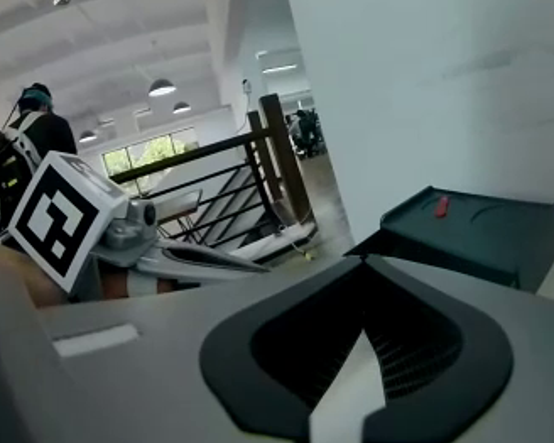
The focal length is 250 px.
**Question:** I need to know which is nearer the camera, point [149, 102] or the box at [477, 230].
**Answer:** box at [477, 230]

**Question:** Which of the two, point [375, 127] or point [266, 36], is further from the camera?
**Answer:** point [266, 36]

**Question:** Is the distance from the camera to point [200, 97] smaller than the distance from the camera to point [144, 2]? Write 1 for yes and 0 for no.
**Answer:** 0

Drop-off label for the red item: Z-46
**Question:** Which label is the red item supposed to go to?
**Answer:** Z-46

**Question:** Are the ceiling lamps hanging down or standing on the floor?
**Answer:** hanging down

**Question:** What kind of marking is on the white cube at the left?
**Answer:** black and white square fiducial marker

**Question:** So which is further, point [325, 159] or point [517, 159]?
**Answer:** point [325, 159]

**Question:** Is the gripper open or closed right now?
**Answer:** unclear from this view

